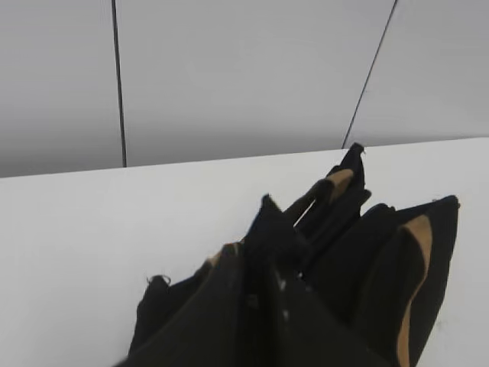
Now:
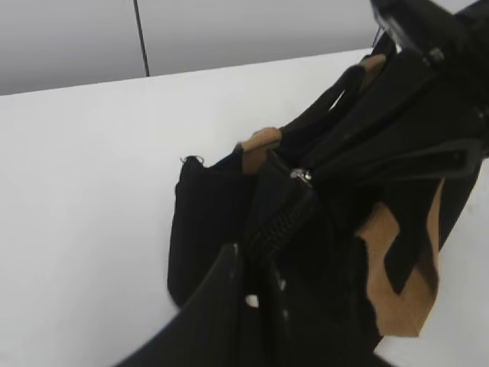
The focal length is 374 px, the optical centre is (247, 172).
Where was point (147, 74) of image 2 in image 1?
[124, 163]
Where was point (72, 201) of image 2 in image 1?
[23, 302]
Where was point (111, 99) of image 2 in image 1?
[81, 190]
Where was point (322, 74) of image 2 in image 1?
[293, 174]
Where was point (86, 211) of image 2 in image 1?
[37, 314]
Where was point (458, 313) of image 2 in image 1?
out of view
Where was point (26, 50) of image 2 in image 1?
out of view
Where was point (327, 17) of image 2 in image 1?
[297, 122]
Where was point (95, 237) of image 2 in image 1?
[44, 346]
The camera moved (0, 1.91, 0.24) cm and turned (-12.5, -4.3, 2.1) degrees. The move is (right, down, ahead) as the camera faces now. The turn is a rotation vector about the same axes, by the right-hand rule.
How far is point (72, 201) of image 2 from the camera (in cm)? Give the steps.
Match in image 1: (23, 302)
Lens distortion: small
With the camera's turn undone = (23, 302) rotated by (12.5, 4.3, -2.1) degrees = (72, 219)
Shift in y = 219 − 201 = 18 px
Pixels from centre = 219 − 172 = 47 px
Depth = (focal length × move down − pixels from centre × move ahead) / shift = (374 × 1.91 − 47 × 0.24) / 18 = (714.34 − 11.28) / 18 = 703.06 / 18 = 39.1 cm
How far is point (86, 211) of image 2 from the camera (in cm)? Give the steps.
Match in image 1: (37, 314)
Lens distortion: small
With the camera's turn undone = (37, 314) rotated by (12.5, 4.3, -2.1) degrees = (86, 229)
Shift in y = 229 − 211 = 18 px
Pixels from centre = 229 − 172 = 57 px
Depth = (focal length × move down − pixels from centre × move ahead) / shift = (374 × 1.91 − 57 × 0.24) / 18 = (714.34 − 13.68) / 18 = 700.66 / 18 = 38.9 cm
